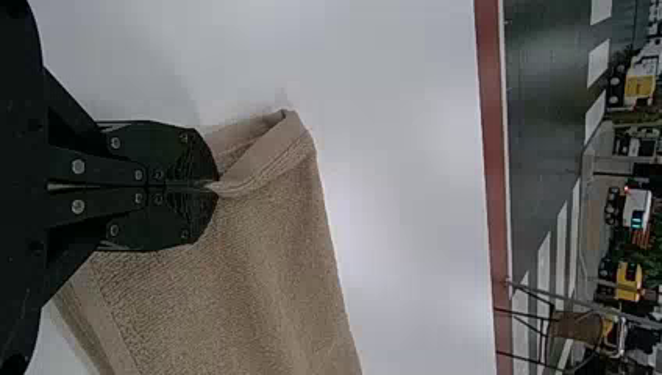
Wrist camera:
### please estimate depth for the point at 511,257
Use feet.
10.6

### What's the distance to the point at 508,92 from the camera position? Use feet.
9.2

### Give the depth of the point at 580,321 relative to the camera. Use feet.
9.3

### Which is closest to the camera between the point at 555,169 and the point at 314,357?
point at 314,357

